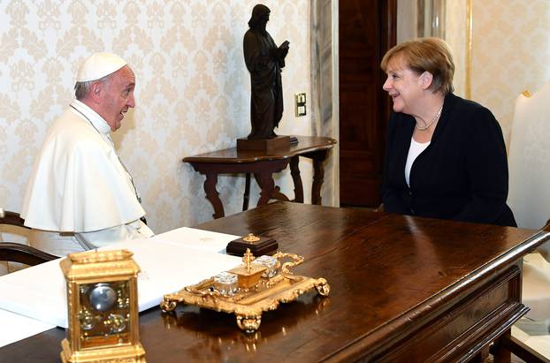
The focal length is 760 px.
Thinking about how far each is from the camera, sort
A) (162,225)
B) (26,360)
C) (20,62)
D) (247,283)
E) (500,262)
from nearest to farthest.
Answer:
(26,360) < (247,283) < (500,262) < (20,62) < (162,225)

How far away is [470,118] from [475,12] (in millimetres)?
4928

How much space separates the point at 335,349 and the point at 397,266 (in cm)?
65

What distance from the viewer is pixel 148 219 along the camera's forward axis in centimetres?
453

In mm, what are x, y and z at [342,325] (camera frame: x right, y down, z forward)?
(148, 316, 1675)

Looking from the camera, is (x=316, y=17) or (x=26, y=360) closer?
(x=26, y=360)

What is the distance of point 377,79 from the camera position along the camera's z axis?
7.76 m

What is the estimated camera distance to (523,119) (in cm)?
379

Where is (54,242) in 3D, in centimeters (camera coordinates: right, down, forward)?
(-96, 27, 333)

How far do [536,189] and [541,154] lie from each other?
168 mm

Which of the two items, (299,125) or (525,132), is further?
(299,125)

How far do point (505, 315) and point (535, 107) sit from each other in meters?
1.64

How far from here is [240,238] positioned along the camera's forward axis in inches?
92.9

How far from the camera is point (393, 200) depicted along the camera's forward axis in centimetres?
359

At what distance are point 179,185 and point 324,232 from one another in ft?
7.44

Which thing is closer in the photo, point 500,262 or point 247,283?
point 247,283

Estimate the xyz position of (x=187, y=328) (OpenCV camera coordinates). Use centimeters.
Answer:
(-19, 32, 167)

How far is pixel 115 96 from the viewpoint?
135 inches

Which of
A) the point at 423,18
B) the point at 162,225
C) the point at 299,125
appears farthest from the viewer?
the point at 423,18

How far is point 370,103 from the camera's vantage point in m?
7.81

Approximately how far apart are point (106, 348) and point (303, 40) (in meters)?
4.70

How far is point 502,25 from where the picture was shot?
307 inches

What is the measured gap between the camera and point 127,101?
351 centimetres
